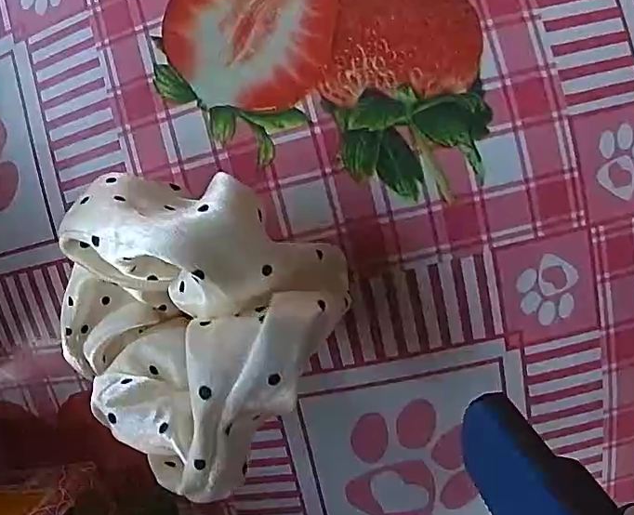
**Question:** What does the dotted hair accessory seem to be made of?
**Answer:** Shiny, satin-like fabric

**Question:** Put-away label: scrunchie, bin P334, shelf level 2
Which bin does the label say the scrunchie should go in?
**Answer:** Bin P334

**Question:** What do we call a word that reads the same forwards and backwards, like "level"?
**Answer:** It is called a palindrome.

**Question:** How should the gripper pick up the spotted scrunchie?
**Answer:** Pinch a fold of the soft fabric gently and lift it straight up so it doesn't drag on the tablecloth.

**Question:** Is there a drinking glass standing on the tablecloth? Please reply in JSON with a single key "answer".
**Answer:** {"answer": "no"}

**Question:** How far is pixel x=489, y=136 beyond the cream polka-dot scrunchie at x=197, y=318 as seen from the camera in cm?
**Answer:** 2.9

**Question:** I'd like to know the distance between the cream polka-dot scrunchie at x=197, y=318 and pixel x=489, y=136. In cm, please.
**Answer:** 8.6

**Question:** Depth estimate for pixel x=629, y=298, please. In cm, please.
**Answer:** 14.6

